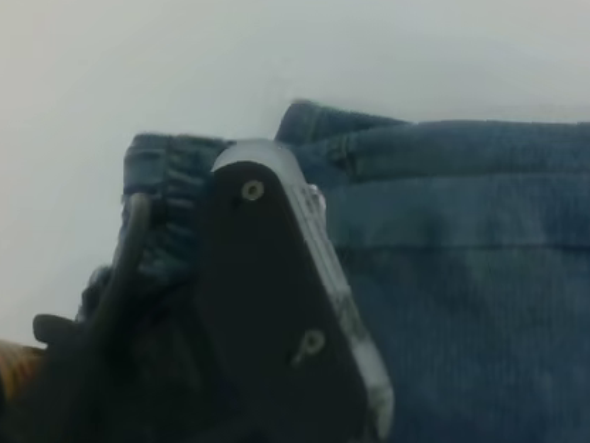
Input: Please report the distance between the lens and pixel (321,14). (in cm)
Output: 39.3 centimetres
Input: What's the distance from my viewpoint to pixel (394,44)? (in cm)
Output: 36.3 centimetres
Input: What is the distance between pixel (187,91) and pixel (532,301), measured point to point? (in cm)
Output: 23.2 centimetres
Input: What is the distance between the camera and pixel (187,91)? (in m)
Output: 0.431 metres
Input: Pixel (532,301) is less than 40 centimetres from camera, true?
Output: yes
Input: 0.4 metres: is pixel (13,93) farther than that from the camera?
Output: yes
